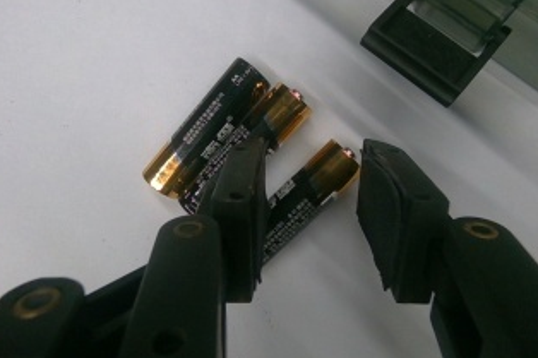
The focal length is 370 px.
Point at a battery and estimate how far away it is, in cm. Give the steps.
Location: (237, 91)
Endpoints: (157, 188), (256, 70)
Apparent span = √((256 - 157)² + (188 - 70)²) = 154 px
Real span ≈ 4.8 cm
Depth = focal length · real span / apparent span = 370 · 4.8 / 154 = 11.5 cm
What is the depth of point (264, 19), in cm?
12.8
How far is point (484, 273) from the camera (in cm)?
5.8
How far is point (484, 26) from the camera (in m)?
0.087
